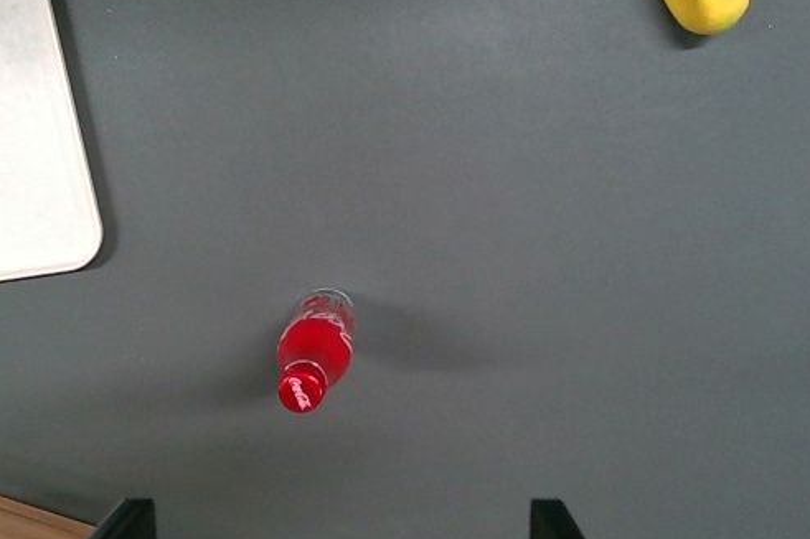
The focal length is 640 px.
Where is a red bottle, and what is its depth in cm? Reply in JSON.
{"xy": [314, 351], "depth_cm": 42.3}
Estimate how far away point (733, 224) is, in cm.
55.0
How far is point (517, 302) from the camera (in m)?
0.563
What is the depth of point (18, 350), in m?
0.572
